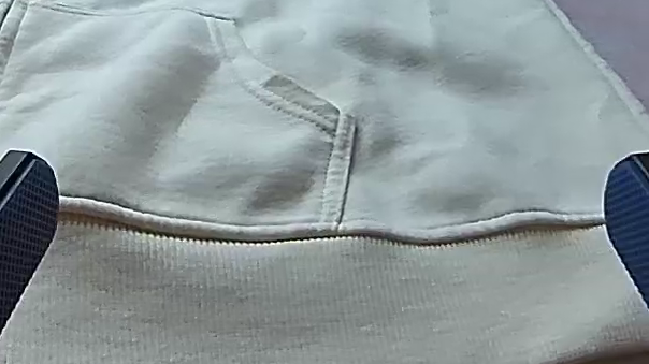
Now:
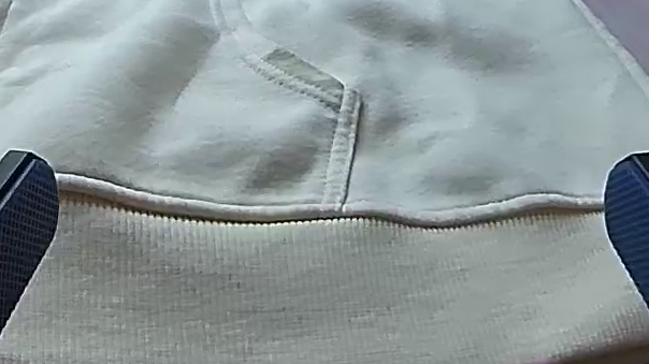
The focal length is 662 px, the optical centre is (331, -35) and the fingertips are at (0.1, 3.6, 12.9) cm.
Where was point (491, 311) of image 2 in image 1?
[489, 321]
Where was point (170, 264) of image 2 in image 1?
[177, 280]
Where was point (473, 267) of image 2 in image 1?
[472, 280]
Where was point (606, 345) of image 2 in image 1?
[593, 353]
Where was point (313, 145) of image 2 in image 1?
[310, 167]
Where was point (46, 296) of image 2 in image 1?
[61, 311]
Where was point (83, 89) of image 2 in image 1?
[91, 115]
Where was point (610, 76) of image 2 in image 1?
[600, 98]
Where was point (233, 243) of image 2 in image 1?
[237, 260]
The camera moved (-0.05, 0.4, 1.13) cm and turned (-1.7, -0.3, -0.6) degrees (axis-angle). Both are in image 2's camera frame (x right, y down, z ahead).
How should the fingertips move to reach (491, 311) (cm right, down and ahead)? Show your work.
In image 1: (489, 321)
Lens distortion: too large to triangulate
Depth: about 16.8 cm
Right of the camera: about 4.6 cm
Down from the camera: about 10.0 cm
From the fingertips = (right, down, depth) - fingertips = (4.6, 10.0, 16.8) - (0.1, 3.6, 12.9) = (4.5, 6.4, 3.9) cm
If I closed now, would that point be between the fingertips? no
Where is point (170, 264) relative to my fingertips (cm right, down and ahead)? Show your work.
In image 1: (177, 280)
Lens distortion: too large to triangulate
Depth: about 16.4 cm
Right of the camera: about -4.4 cm
Down from the camera: about 8.2 cm
From the fingertips = (right, down, depth) - fingertips = (-4.4, 8.2, 16.4) - (0.1, 3.6, 12.9) = (-4.5, 4.6, 3.5) cm
If I closed now, would that point be between the fingertips? no
